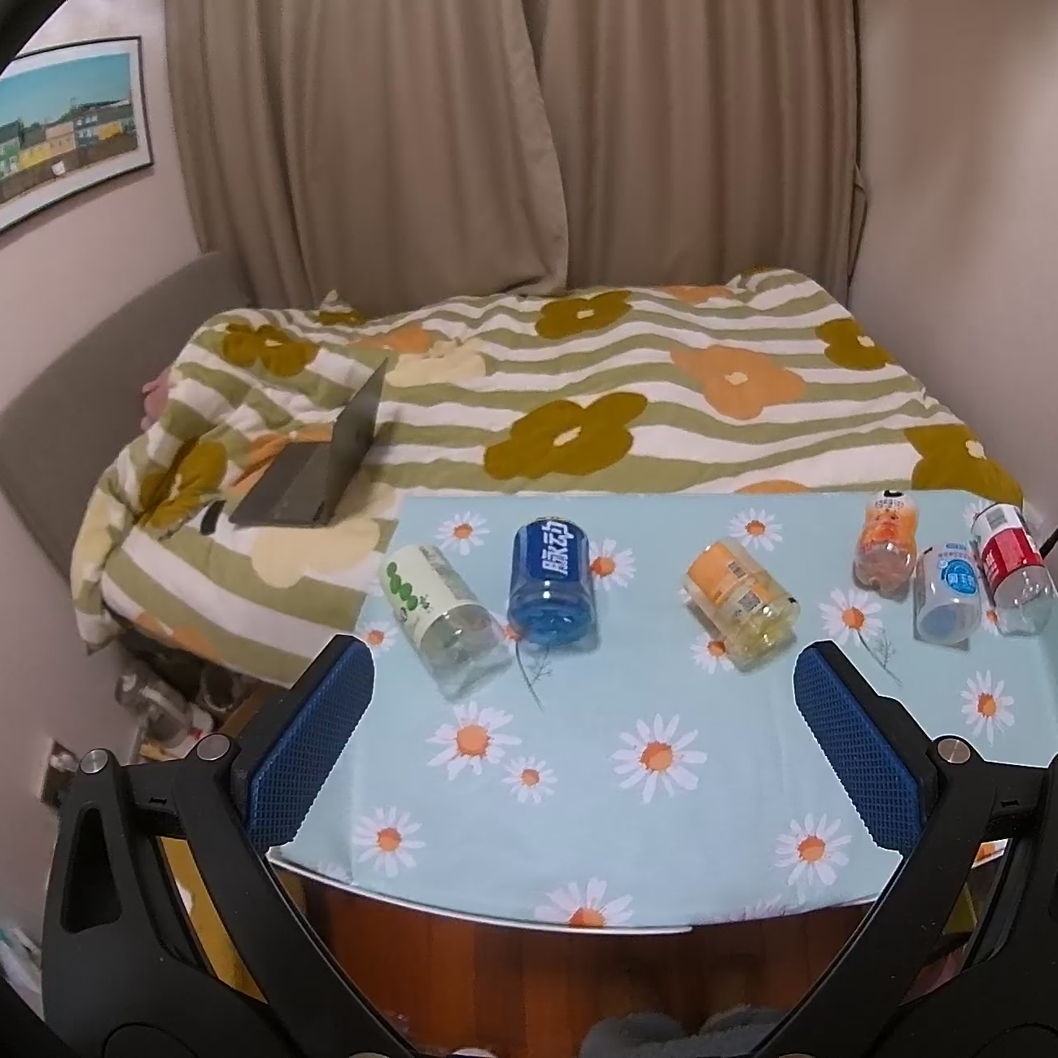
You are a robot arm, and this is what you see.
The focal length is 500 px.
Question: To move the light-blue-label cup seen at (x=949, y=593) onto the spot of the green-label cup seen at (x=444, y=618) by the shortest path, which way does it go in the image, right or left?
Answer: Left.

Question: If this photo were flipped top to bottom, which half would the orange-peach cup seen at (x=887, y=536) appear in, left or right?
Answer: Right.

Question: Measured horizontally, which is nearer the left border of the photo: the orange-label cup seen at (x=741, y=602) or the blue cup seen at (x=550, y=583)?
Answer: The blue cup.

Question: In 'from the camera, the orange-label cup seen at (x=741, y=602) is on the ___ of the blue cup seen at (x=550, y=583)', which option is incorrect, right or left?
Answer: Left.

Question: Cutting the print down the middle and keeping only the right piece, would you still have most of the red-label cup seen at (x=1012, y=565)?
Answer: Yes.

